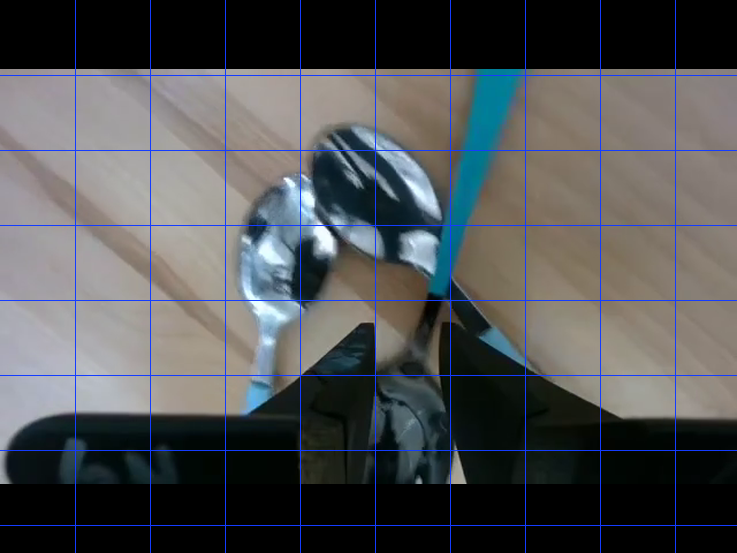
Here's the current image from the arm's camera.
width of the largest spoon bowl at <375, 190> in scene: 3.9 centimeters
